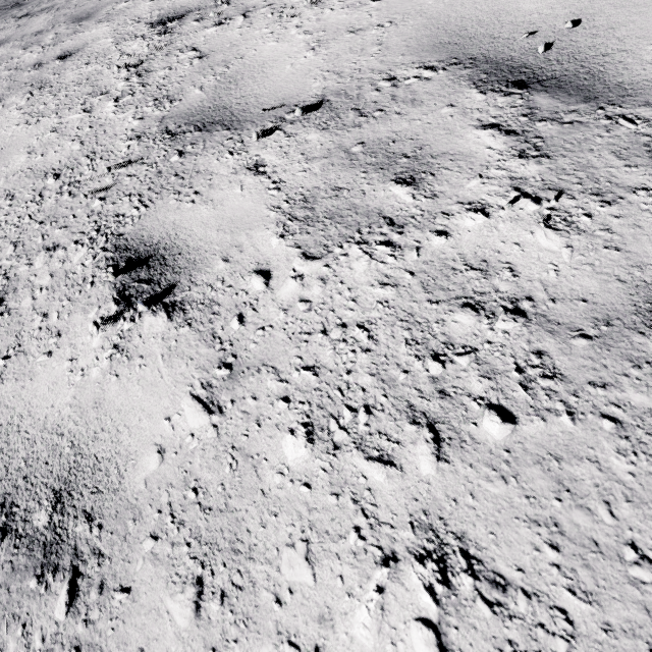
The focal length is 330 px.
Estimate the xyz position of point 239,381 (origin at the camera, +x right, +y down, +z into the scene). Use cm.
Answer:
(-29, 19, 110)

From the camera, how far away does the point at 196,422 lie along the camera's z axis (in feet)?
3.49

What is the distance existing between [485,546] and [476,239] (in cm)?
90

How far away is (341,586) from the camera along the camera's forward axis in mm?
771

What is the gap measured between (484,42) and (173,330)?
6.75 feet

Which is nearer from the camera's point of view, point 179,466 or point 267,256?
point 179,466

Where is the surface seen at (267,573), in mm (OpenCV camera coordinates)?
(-147, 620, 818)

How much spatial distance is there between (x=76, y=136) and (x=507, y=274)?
307 cm

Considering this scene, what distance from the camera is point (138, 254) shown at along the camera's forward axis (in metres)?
1.57

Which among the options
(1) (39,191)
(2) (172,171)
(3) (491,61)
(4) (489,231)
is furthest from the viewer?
(1) (39,191)

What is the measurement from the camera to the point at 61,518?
101 centimetres

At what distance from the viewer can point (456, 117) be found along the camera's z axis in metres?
1.44

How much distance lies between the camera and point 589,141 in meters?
1.21

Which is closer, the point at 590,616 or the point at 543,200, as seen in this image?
the point at 590,616

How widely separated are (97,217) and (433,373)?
76.7 inches

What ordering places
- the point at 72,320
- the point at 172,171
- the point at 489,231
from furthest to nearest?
1. the point at 172,171
2. the point at 72,320
3. the point at 489,231

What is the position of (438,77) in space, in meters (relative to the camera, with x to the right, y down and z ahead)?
(0.55, -1.22, 1.61)

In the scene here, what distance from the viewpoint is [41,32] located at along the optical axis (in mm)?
4535

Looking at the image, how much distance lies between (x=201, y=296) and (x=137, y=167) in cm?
124

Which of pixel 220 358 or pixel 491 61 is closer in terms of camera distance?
pixel 220 358

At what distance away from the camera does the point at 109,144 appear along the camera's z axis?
2.23 meters

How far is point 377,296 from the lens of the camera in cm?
113

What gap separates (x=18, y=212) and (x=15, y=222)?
0.10m
